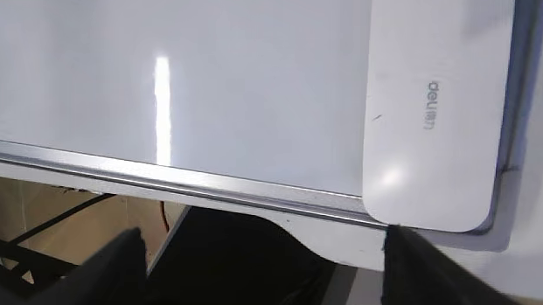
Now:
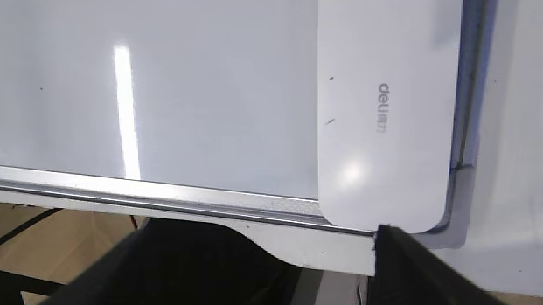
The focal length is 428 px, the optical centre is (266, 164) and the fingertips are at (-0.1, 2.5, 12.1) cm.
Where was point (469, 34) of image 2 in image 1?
[519, 39]
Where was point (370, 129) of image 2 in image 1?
[417, 127]
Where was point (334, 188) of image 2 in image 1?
[378, 186]
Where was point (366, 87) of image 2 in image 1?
[415, 85]
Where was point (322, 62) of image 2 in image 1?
[372, 58]
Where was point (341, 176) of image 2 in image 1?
[384, 174]
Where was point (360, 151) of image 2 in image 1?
[405, 149]
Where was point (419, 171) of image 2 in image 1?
[464, 171]
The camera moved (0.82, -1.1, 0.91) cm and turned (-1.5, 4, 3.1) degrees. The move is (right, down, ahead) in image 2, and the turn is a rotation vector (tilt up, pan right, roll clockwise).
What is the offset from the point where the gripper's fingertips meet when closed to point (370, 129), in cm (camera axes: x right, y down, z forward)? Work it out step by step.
Same point in image 1: (417, 127)
Lens distortion: small
Without the rotation = (417, 127) rotated by (1.5, -4, -3.1) degrees = (382, 109)
Parallax in y = 109 - 129 = -20 px
Pixels from centre = 109 - 164 = -55 px
Depth = (focal length * move down - pixels from centre * move ahead) / parallax = (428 * (-1.1) - (-55) * 0.91) / (-20) = (-470.8 - (-50.05)) / (-20) = -420.75 / (-20) = 21.0 cm
Right of the camera = (x - centre x) * depth / focal length = (370 - 266) * 21.0 / 428 = 5.1 cm
Down from the camera = (y - centre y) * depth / focal length = (129 - 164) * 21.0 / 428 = -1.7 cm
From the fingertips = (right, down, depth) - fingertips = (5.1, -1.7, 21.0) - (-0.1, 2.5, 12.1) = (5.2, -4.2, 8.9) cm
Between the fingers? no
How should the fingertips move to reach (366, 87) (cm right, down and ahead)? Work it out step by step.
Same point in image 1: (415, 85)
Lens distortion: small
Without the rotation = (415, 85) rotated by (1.5, -4, -3.1) degrees = (378, 68)
Parallax in y = 68 - 87 = -19 px
Pixels from centre = 68 - 164 = -96 px
Depth = (focal length * move down - pixels from centre * move ahead) / parallax = (428 * (-1.1) - (-96) * 0.91) / (-19) = (-470.8 - (-87.36)) / (-19) = -383.44 / (-19) = 20.2 cm
Right of the camera = (x - centre x) * depth / focal length = (366 - 266) * 20.2 / 428 = 4.7 cm
Down from the camera = (y - centre y) * depth / focal length = (87 - 164) * 20.2 / 428 = -3.6 cm
From the fingertips = (right, down, depth) - fingertips = (4.7, -3.6, 20.2) - (-0.1, 2.5, 12.1) = (4.8, -6.1, 8.1) cm
Between the fingers? no
